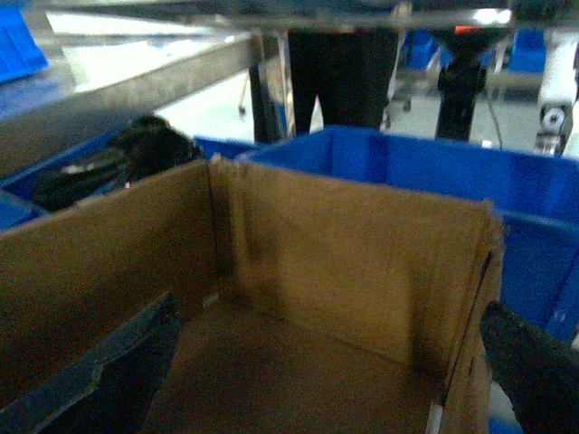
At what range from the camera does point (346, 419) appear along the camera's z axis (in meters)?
0.328

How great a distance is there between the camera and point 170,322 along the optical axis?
0.095 meters

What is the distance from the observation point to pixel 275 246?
15.80 inches

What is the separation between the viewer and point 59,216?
28.7 centimetres

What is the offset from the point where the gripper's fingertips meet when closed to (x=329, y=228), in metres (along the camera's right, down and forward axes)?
(0.026, -0.017, 0.262)

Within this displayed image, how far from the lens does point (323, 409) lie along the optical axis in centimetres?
33.6

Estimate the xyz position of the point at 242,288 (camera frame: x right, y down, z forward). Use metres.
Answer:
(-0.067, 0.085, 0.465)

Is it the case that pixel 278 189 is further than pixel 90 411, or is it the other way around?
pixel 278 189

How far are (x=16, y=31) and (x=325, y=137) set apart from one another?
2.034ft

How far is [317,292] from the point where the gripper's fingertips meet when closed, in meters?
0.310

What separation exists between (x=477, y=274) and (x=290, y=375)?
202 mm

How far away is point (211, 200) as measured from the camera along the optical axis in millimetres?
432

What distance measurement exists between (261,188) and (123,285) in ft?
0.547

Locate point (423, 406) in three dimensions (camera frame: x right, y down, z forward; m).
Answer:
(0.119, 0.169, 0.329)

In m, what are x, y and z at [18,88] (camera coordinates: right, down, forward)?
(-0.502, -0.244, 0.657)

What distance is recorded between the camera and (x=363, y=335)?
39.8cm

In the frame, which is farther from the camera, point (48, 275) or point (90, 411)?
point (48, 275)

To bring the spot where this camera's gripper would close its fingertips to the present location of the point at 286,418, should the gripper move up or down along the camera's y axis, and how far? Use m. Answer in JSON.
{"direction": "down", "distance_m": 0.157}

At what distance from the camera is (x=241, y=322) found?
42.0cm

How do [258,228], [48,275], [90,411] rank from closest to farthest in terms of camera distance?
1. [90,411]
2. [48,275]
3. [258,228]

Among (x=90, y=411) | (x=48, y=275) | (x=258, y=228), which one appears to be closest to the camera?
(x=90, y=411)

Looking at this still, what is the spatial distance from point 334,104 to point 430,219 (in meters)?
0.815

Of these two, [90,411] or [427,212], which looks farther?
[427,212]

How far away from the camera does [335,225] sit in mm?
359

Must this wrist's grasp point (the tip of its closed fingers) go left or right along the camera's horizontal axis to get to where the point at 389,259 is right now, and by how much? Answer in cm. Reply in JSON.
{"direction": "right", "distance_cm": 7.8}

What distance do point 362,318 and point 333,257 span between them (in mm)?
78
